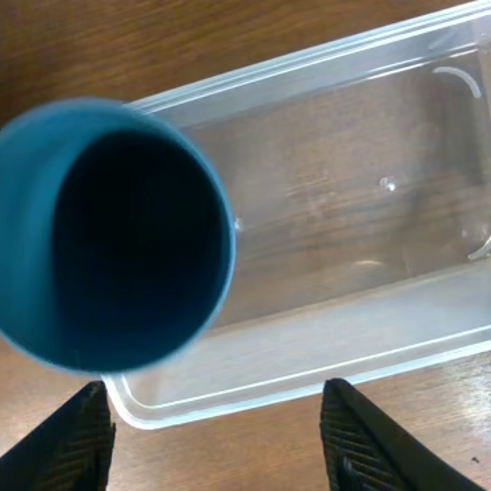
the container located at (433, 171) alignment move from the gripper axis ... 160 mm to the right / 23 mm down
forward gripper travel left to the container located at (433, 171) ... 254 mm
